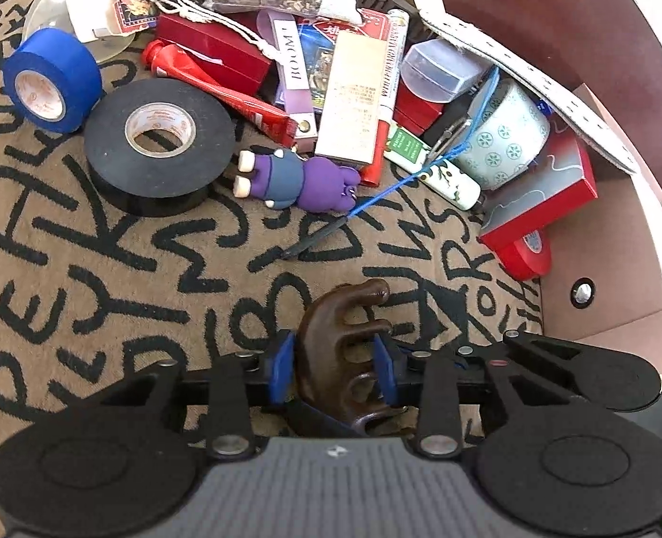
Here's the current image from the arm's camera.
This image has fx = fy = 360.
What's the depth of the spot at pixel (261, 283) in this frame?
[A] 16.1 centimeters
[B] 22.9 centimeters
[A]
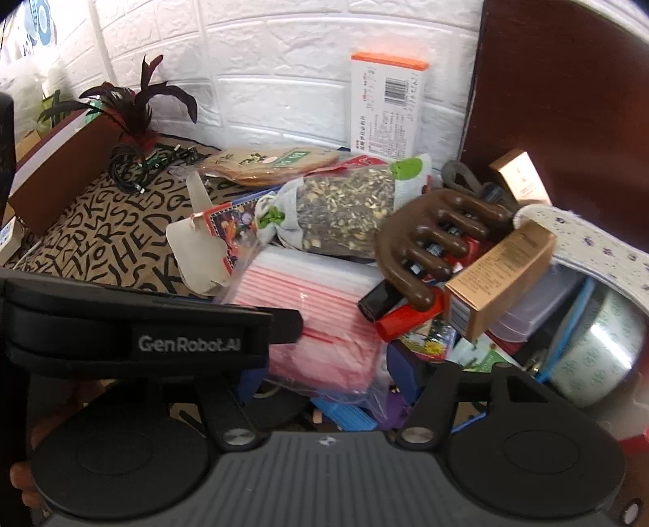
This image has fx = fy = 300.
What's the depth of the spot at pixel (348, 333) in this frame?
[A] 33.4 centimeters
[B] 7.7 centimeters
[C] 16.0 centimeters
[C]
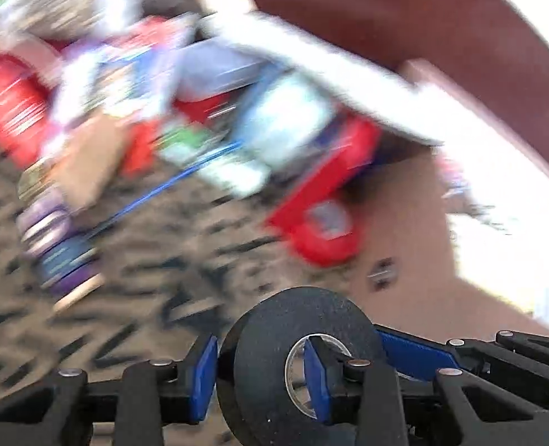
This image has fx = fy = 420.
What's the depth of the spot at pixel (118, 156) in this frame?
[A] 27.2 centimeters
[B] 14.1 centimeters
[A]
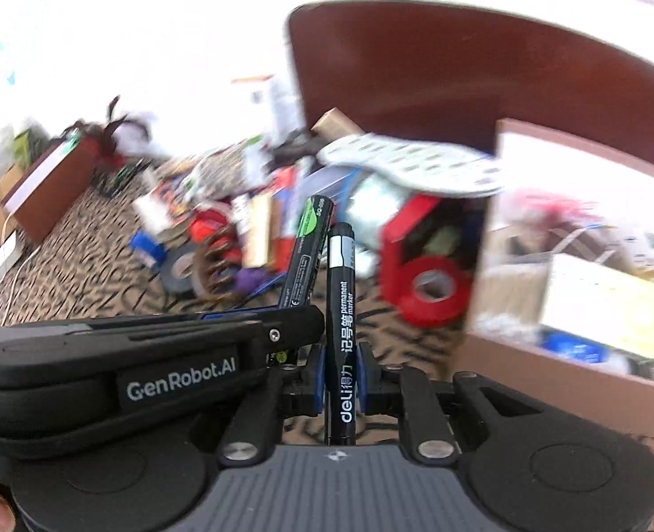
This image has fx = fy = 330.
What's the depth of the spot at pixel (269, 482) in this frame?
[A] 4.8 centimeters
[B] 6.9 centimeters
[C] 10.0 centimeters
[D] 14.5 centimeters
[A]
